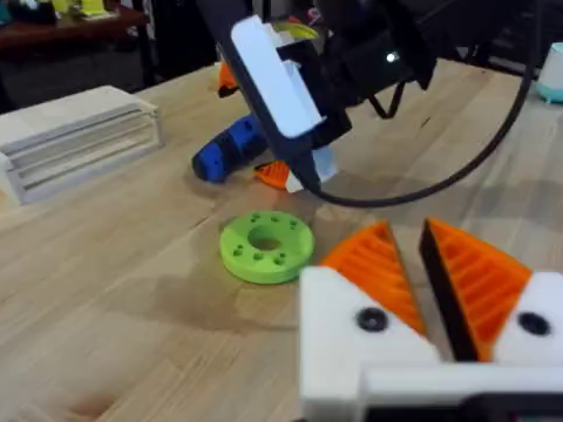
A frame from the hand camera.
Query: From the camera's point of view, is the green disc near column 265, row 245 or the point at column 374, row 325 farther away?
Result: green disc near column 265, row 245
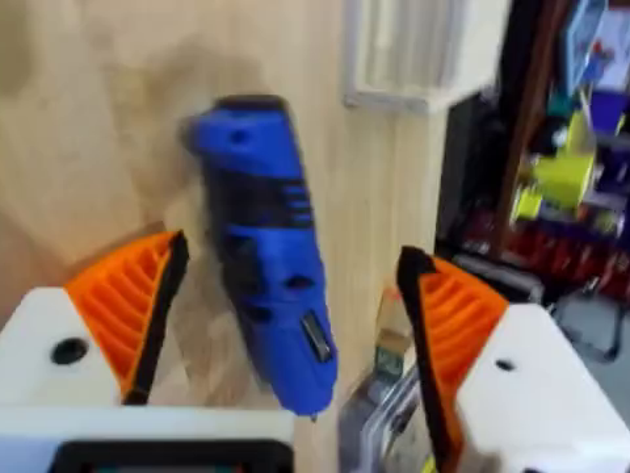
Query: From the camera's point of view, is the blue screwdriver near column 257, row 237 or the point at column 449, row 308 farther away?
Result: blue screwdriver near column 257, row 237
